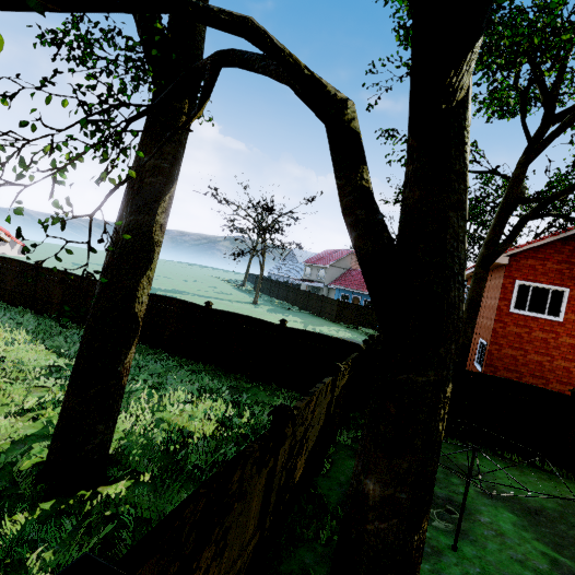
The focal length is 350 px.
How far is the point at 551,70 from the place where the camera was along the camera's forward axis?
10259mm

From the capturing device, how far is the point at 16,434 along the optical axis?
299 inches

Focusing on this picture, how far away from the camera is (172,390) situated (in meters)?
11.1

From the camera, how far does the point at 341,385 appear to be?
28.5 feet

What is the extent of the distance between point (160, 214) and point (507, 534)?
9.23 meters

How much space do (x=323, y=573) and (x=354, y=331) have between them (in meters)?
27.6

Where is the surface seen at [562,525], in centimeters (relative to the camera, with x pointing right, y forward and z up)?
(613, 743, -528)

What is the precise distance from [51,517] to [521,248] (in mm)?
17104

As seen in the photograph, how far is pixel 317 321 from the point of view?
34.4 m

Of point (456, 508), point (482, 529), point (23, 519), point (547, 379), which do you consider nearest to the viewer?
point (23, 519)

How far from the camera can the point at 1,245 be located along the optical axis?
8849 mm

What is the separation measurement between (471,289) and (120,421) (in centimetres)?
1243

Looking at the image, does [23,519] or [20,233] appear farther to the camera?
[23,519]

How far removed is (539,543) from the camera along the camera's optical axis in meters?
6.71

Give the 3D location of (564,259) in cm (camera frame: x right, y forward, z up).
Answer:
(1176, 1408, 118)

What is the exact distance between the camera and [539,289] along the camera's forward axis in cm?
1452

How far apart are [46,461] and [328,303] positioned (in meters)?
32.7

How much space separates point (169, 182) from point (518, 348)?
15.4 m

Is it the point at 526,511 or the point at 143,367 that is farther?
the point at 143,367

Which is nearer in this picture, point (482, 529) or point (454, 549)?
point (454, 549)

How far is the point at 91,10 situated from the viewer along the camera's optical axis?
6.25 feet

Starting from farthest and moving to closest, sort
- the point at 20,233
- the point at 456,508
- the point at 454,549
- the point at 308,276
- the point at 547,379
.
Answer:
the point at 308,276 > the point at 547,379 > the point at 456,508 > the point at 454,549 > the point at 20,233

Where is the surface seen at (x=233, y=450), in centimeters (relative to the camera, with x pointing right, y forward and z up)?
(-124, 839, -387)
